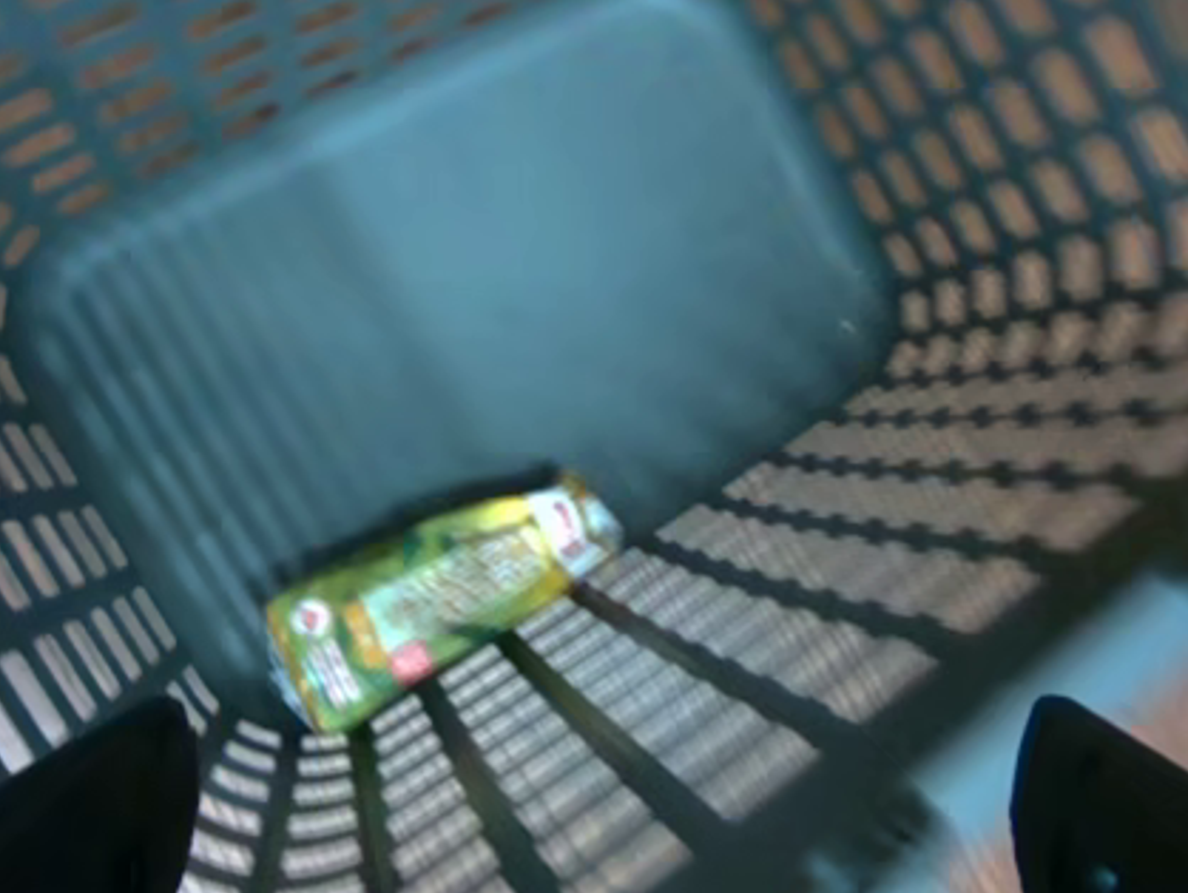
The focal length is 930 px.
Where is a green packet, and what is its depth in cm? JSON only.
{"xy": [379, 618], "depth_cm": 33.6}
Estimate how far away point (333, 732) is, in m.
0.333
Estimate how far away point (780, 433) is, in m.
0.436
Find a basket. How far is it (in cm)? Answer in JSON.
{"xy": [910, 228], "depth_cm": 42.6}
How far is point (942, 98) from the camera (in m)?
0.378
